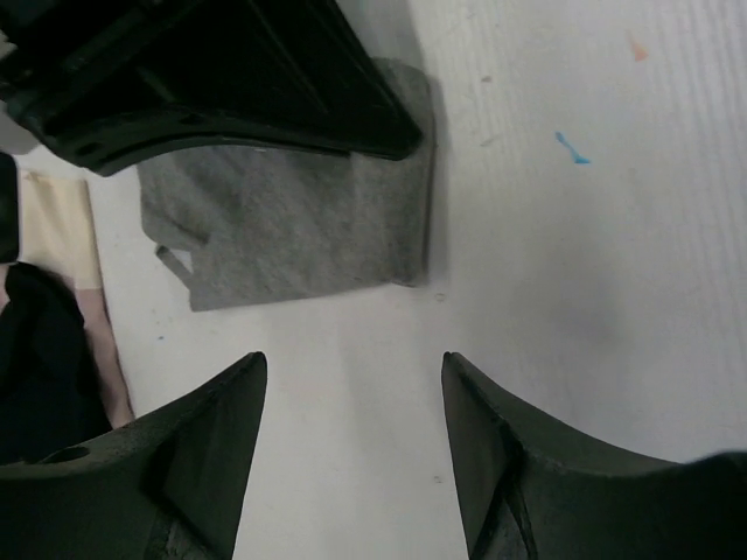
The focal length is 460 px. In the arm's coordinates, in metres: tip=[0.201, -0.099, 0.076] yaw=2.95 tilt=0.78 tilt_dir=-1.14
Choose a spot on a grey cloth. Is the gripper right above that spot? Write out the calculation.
Grey cloth: at (276, 224)
Where the gripper would land: (433, 308)
Error right in the picture ≈ -0.080 m
Error up in the picture ≈ 0.034 m
Picture right, in the arm's axes = (cos(yaw), sin(yaw)) = (cos(2.95), sin(2.95)) = (-0.982, 0.190)
Picture up, in the arm's axes = (-sin(yaw), cos(yaw)) = (-0.190, -0.982)
Move = error right × picture right + error up × picture up = -0.080 × (-0.982, 0.190) + 0.034 × (-0.190, -0.982) = (0.072, -0.049) m
New position = tip + move = (0.201, -0.099) + (0.072, -0.049) = (0.273, -0.148) m
Distance to move = √(0.072² + (-0.049)²) = 0.087 m
Lined up (within 0.02 m)? 0.087 ≥ 0.02, so no
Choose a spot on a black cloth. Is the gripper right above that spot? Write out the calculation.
Black cloth: at (50, 401)
Where the gripper would land: (433, 308)
Error right in the picture ≈ -0.281 m
Error up in the picture ≈ -0.105 m
Picture right, in the arm's axes = (cos(yaw), sin(yaw)) = (cos(2.95), sin(2.95)) = (-0.982, 0.190)
Picture up, in the arm's axes = (-sin(yaw), cos(yaw)) = (-0.190, -0.982)
Move = error right × picture right + error up × picture up = -0.281 × (-0.982, 0.190) + (-0.105) × (-0.190, -0.982) = (0.296, 0.050) m
New position = tip + move = (0.201, -0.099) + (0.296, 0.050) = (0.497, -0.049) m
Distance to move = √(0.296² + 0.050²) = 0.300 m
Lined up (within 0.02 m)? 0.300 ≥ 0.02, so no
